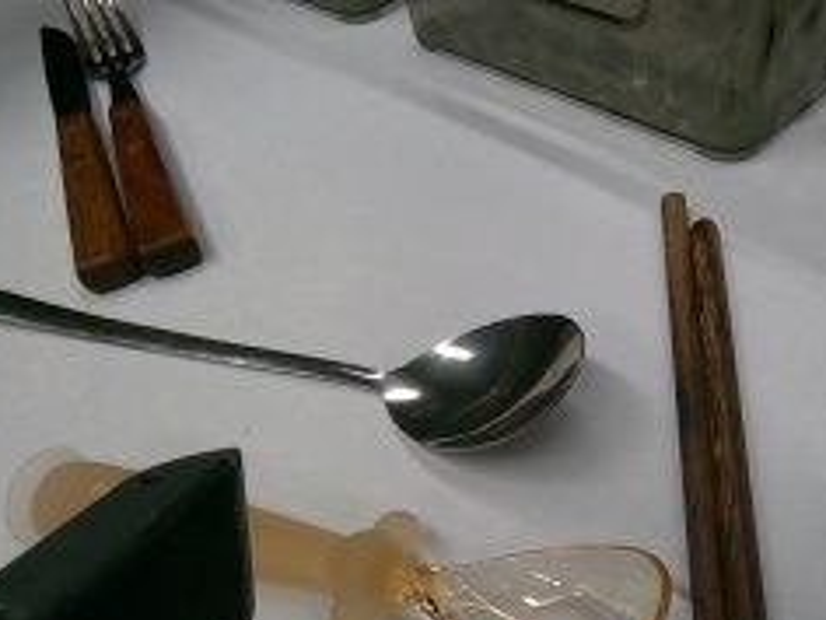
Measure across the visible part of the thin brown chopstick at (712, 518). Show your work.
Real size ≈ 1.2 cm
Opposite edges: (688, 521), (751, 514)
Size in pixels = √((751 − 688)² + (521 − 514)²) = 63 px
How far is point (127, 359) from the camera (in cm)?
19.4
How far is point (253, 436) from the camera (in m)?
0.17
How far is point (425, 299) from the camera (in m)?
0.20
